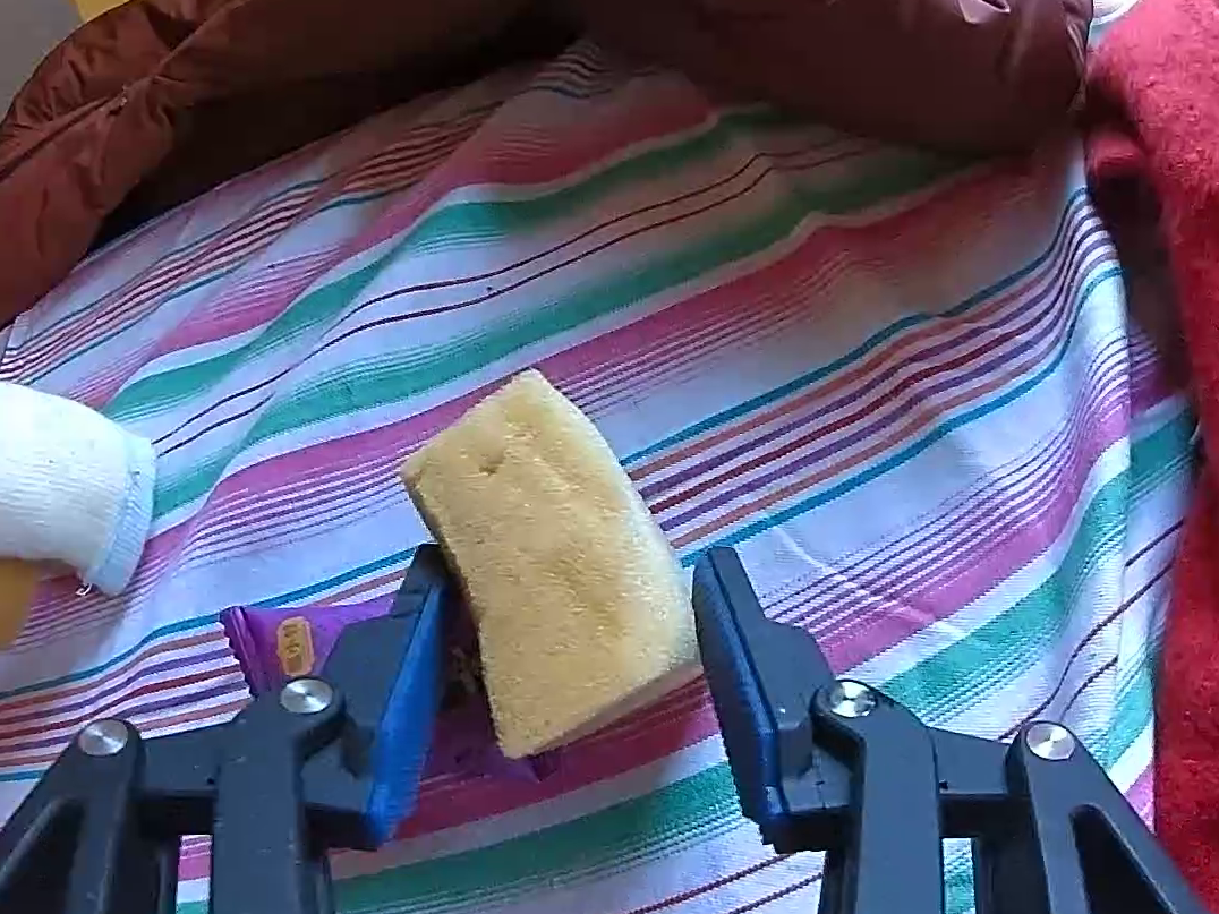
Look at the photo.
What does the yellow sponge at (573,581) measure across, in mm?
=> about 30 millimeters
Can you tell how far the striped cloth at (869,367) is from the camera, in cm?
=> about 17.0 centimeters
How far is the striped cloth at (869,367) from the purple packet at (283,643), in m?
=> about 0.155 meters
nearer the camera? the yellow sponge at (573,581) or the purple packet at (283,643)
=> the yellow sponge
